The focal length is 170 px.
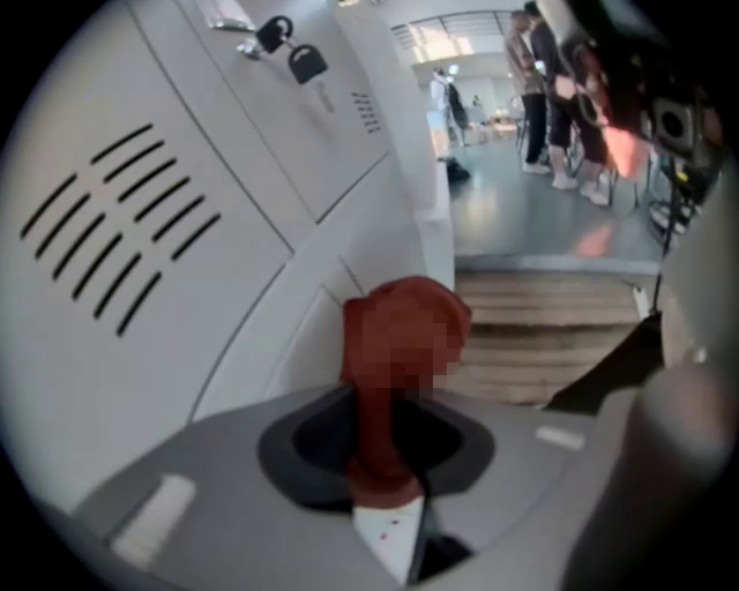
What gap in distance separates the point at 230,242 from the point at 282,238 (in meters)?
0.031

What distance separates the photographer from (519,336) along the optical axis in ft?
2.331

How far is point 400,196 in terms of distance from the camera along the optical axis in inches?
11.45

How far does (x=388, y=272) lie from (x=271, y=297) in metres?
0.174

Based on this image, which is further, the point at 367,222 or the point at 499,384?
the point at 499,384

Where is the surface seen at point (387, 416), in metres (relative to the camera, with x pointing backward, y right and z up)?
(-0.088, 0.009, -0.069)

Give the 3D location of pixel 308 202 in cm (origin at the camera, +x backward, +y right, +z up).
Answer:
(-11.0, -4.3, 6.6)

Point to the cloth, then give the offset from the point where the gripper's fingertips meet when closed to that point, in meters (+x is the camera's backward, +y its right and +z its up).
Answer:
(400,342), offset (0.009, 0.009, 0.026)

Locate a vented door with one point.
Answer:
[172, 289]

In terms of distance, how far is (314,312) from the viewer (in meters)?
0.120

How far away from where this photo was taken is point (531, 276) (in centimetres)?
78.7

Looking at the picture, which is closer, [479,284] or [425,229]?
[425,229]

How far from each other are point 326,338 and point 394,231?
0.201 meters

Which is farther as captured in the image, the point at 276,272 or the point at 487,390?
the point at 487,390

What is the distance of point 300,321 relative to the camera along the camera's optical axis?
0.109 meters

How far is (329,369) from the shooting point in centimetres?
13.4

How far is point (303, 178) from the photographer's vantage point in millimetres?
102

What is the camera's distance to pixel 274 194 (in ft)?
0.279
